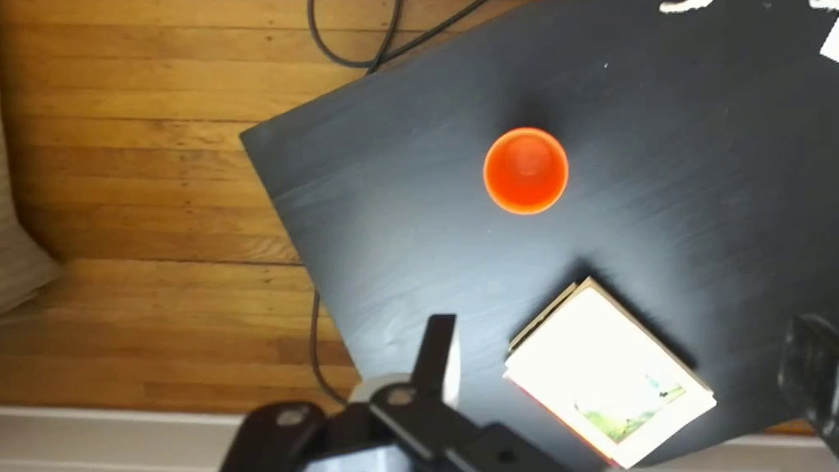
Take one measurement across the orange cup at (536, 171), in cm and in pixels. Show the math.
True span ≈ 8.2 cm
Edge pixels: (483, 171), (567, 171)
Apparent span = 567 - 483 = 84 px
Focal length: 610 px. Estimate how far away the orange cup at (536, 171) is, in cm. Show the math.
Distance = focal length · true span / apparent span = 610 · 8.2 / 84 = 59.5 cm
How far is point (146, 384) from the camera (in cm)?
126.5
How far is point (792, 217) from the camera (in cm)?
66.0
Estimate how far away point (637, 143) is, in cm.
64.3
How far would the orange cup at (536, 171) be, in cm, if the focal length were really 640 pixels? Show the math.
Distance = focal length · true span / apparent span = 640 · 8.2 / 84 = 62.5 cm
